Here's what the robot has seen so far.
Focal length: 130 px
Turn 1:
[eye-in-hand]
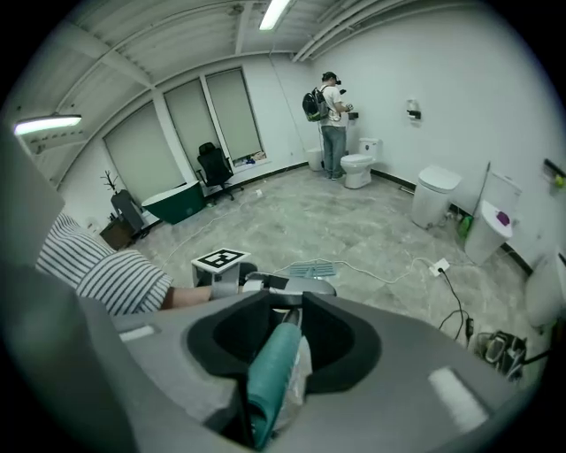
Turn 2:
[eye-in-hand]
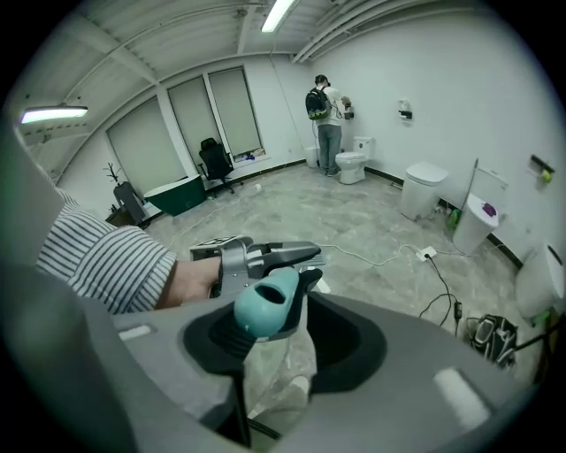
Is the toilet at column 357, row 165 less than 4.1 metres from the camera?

yep

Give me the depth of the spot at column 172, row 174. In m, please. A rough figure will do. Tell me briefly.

About 2.4 metres from the camera.

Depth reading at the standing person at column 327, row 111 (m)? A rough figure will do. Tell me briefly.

About 1.6 metres.

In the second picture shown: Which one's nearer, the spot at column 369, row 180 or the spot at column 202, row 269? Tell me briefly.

The spot at column 202, row 269 is closer.

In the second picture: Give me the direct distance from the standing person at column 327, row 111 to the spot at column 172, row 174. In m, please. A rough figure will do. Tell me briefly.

Close to 3.4 metres.

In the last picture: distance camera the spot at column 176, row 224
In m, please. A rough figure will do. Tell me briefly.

2.0 metres.

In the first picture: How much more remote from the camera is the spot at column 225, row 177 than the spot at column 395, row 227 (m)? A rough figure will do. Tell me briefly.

It's 1.3 metres farther away.

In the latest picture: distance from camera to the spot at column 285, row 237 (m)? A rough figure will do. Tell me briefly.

About 1.3 metres from the camera.

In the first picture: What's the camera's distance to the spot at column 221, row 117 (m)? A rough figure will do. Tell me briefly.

About 2.2 metres.

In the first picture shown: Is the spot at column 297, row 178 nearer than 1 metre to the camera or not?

nope

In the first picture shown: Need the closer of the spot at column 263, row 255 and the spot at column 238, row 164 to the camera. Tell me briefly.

The spot at column 263, row 255, it seems.

